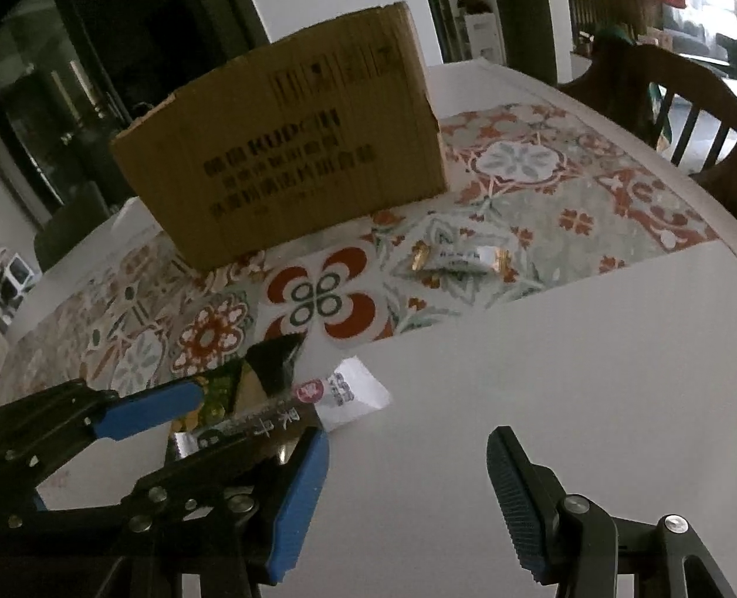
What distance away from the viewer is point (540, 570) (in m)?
0.055

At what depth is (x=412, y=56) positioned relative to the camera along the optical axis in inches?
7.49

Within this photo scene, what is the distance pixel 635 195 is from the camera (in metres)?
0.213

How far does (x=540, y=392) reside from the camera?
149 millimetres

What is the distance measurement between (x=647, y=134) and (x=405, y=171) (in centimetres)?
52.0

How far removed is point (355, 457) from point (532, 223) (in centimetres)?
18.4

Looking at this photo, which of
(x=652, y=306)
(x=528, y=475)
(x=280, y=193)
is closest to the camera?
(x=528, y=475)

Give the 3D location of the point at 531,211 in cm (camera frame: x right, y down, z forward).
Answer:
(11.2, -6.4, 23.1)

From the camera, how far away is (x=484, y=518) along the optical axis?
12.2 centimetres

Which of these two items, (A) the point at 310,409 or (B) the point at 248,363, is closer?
(A) the point at 310,409

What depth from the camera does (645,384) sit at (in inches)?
5.15

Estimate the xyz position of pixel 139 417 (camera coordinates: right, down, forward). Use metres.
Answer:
(-0.108, 0.051, 0.137)

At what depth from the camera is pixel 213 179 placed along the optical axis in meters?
0.242

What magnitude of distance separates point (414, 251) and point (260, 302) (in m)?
0.116

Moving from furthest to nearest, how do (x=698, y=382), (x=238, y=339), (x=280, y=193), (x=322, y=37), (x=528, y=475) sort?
(x=280, y=193) → (x=238, y=339) → (x=322, y=37) → (x=698, y=382) → (x=528, y=475)

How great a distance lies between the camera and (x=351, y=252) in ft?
0.849

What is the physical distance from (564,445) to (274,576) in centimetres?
12.8

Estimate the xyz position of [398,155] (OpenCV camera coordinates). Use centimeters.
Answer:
(1.9, -10.3, 24.3)

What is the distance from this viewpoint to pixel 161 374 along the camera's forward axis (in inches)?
9.67

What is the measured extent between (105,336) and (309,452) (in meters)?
0.357

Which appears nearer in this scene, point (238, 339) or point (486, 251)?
point (486, 251)

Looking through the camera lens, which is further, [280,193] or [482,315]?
[280,193]

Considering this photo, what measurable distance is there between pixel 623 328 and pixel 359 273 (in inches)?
6.53
